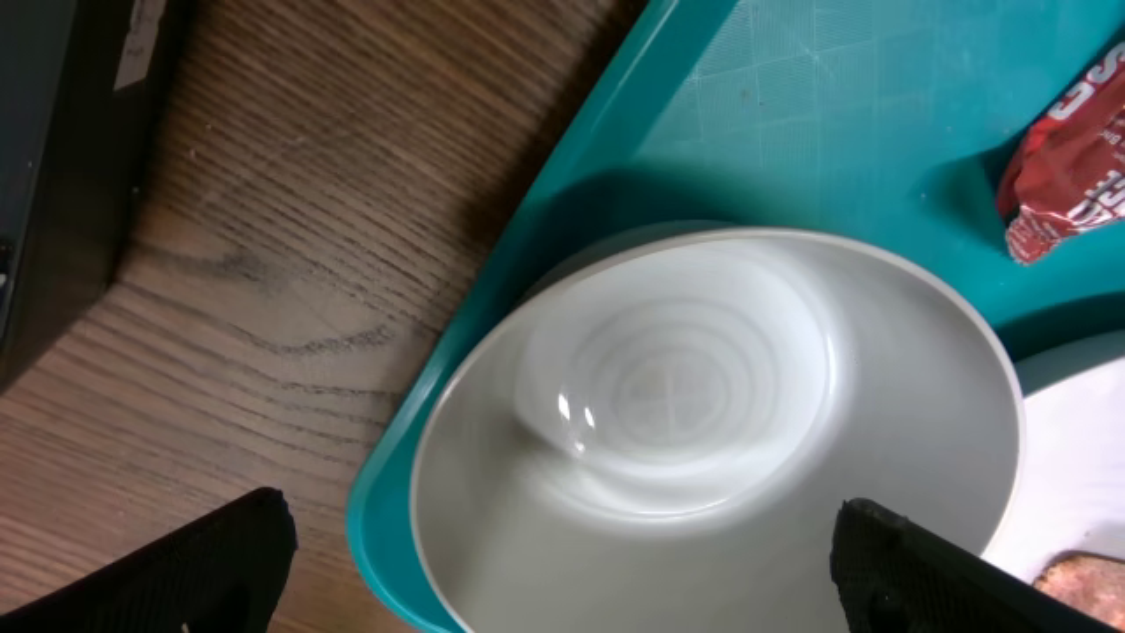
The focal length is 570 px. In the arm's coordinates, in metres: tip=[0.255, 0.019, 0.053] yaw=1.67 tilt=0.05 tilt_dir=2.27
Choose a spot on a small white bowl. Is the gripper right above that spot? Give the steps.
Small white bowl: at (668, 378)
Spot straight below the gripper: (551, 360)
Offset right in the picture ~ 0.031 m
Offset up in the picture ~ -0.007 m
Picture right, in the arm's axes = (cos(yaw), sin(yaw)) = (cos(1.67), sin(1.67)) = (-0.099, 0.995)
Picture up, in the arm's axes = (-sin(yaw), cos(yaw)) = (-0.995, -0.099)
Move = offset right * picture right + offset up * picture up = 0.031 * (-0.099, 0.995) + (-0.007) * (-0.995, -0.099) = (0.004, 0.032) m
New position = tip + move = (0.255, 0.019) + (0.004, 0.032) = (0.259, 0.051) m
Distance to move = sqrt(0.004**2 + 0.032**2) = 0.032 m
Lined up (within 0.02 m)? 0.032 >= 0.02, so no
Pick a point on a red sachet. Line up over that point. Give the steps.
Red sachet: at (1066, 167)
Spot straight below the gripper: (551, 360)
Offset right in the picture ~ 0.110 m
Offset up in the picture ~ 0.050 m
Picture right, in the arm's axes = (cos(yaw), sin(yaw)) = (cos(1.67), sin(1.67)) = (-0.099, 0.995)
Picture up, in the arm's axes = (-sin(yaw), cos(yaw)) = (-0.995, -0.099)
Move = offset right * picture right + offset up * picture up = 0.110 * (-0.099, 0.995) + 0.050 * (-0.995, -0.099) = (-0.061, 0.105) m
New position = tip + move = (0.255, 0.019) + (-0.061, 0.105) = (0.194, 0.124) m
Distance to move = sqrt((-0.061)**2 + 0.105**2) = 0.121 m
Lined up already (within 0.02 m)? 0.121 >= 0.02, so no
